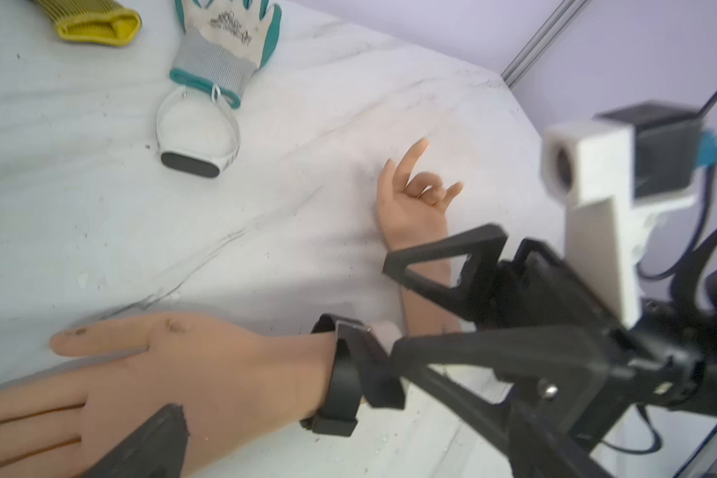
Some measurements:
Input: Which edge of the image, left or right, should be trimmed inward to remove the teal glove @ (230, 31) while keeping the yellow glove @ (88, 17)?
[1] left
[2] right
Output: [2]
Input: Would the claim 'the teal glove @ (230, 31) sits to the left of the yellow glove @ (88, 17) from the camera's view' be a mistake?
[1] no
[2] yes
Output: [2]
